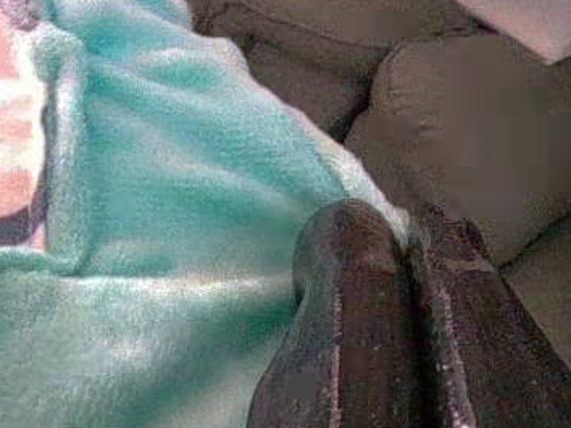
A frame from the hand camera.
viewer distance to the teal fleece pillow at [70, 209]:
10.2 cm
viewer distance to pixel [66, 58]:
11.9 cm
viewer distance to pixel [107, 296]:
9.3 cm
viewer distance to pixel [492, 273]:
7.6 cm
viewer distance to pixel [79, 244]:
9.9 cm
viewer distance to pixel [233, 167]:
11.7 cm
